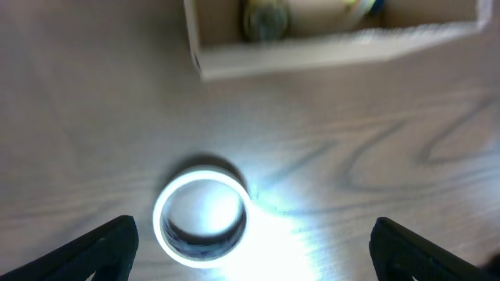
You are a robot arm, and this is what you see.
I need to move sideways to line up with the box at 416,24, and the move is 13.7 cm right.
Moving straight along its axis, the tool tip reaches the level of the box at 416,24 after 16.1 cm.
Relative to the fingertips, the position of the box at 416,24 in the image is higher.
